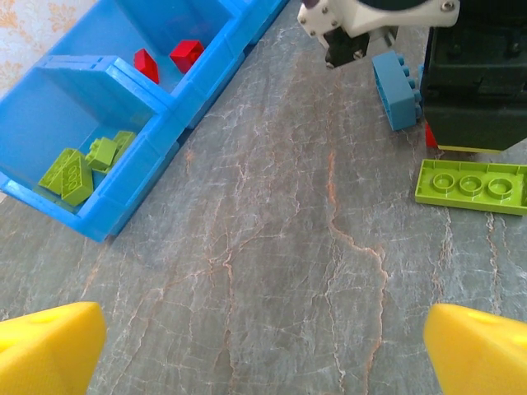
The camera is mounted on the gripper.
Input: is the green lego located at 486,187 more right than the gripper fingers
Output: yes
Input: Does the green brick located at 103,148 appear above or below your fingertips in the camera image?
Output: above
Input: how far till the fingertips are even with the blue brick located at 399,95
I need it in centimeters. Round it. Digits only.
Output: 19
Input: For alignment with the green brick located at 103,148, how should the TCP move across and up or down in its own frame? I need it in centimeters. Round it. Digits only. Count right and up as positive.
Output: [-20, -4]
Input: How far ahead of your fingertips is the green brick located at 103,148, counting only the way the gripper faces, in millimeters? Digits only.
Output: 306
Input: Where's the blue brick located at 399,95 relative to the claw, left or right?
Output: right
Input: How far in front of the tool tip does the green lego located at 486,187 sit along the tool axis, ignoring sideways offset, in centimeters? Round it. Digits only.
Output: 13
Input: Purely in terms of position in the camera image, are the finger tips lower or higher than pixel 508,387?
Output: higher
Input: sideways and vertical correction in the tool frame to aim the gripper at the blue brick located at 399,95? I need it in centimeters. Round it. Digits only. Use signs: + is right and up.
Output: [10, 4]
